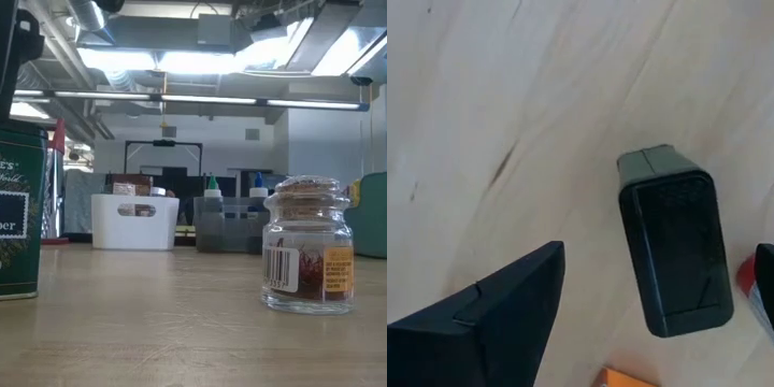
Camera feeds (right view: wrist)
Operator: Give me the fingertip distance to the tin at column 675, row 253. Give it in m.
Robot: approximately 0.007m
